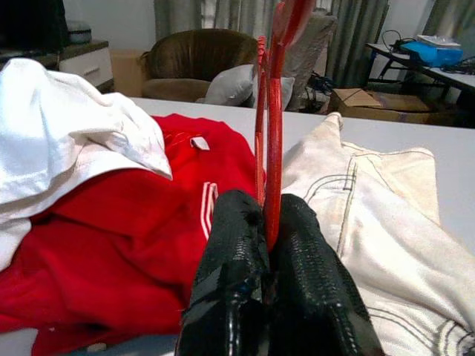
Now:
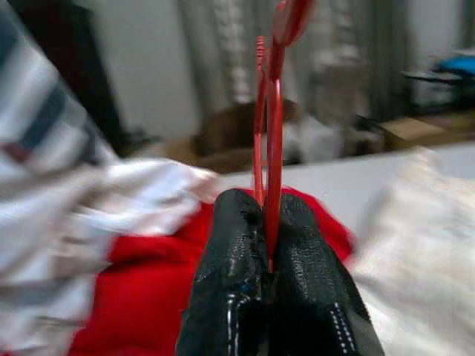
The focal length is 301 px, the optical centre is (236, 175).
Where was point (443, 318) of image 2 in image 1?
hidden
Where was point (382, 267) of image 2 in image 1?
hidden
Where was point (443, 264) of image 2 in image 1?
[327, 209]
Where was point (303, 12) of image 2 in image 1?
on the gripper
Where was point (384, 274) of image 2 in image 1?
hidden
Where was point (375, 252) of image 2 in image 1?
hidden
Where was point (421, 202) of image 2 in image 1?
[330, 158]
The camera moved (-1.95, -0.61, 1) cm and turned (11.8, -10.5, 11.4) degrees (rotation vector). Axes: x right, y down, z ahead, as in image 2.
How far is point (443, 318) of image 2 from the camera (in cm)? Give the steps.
In image 1: hidden, so can't triangulate
Estimated depth ≈ 19.2 cm
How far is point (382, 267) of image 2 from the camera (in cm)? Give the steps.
In image 1: hidden, so can't triangulate
Estimated depth ≈ 23.2 cm
